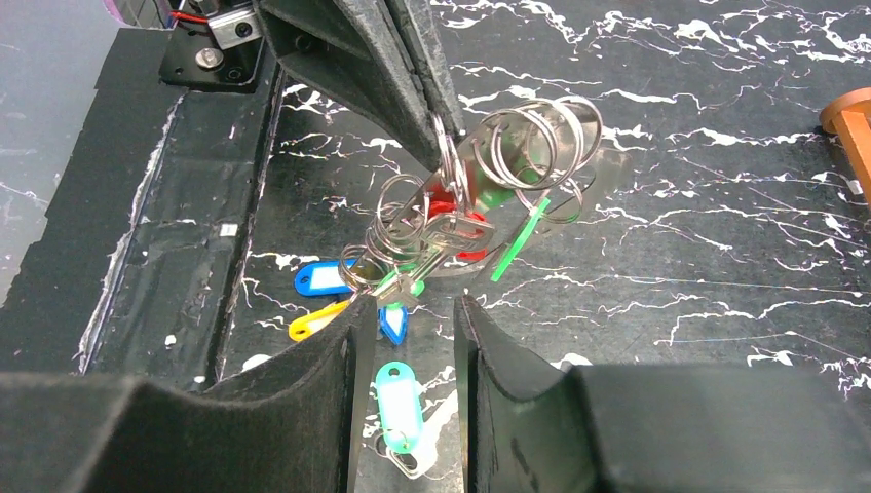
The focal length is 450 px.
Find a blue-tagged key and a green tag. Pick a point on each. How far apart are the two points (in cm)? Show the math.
Blue-tagged key: pixel (318, 279), depth ≈ 26.8 cm
Green tag: pixel (394, 379), depth ≈ 25.1 cm
Gap across the image ≈ 7.3 cm
Depth gap = 26.8 − 25.1 = 1.7 cm
Distance = √(gap across the image² + depth gap²) = √(7.3² + 1.7²) = 7.5 cm
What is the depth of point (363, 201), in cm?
30.0
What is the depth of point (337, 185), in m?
0.304
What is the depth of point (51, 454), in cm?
3.0
